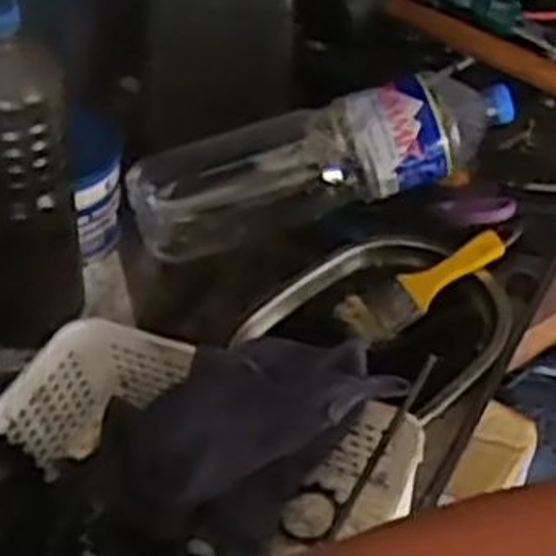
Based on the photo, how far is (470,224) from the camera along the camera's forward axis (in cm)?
78.7

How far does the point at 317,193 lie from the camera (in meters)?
0.79

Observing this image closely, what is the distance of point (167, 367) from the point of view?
0.67 m

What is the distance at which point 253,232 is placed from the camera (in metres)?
0.81

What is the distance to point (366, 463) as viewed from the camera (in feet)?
2.08

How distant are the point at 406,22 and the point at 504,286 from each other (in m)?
0.28

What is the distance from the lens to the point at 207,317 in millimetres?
839

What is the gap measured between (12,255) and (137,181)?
143 millimetres

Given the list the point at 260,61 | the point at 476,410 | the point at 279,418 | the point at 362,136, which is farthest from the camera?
the point at 260,61

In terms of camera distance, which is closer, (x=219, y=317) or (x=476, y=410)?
(x=476, y=410)

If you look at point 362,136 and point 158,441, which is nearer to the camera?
point 158,441

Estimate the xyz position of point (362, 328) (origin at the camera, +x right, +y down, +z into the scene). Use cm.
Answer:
(6.2, 3.6, 75.7)

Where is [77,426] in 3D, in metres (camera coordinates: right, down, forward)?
(-0.132, 0.097, 0.706)

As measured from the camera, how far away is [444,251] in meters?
0.81

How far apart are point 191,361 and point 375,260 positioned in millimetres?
229

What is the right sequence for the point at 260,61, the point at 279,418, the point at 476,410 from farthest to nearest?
the point at 260,61, the point at 476,410, the point at 279,418

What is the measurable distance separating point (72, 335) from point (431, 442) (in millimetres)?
245

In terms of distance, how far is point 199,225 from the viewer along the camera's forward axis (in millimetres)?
814

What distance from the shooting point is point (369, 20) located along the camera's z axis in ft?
3.05

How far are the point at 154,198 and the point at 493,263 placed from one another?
26.8 cm

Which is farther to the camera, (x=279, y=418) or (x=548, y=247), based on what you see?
(x=548, y=247)

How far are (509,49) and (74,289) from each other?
419mm

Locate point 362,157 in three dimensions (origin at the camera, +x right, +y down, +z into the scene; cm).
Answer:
(6.6, -9.4, 79.4)
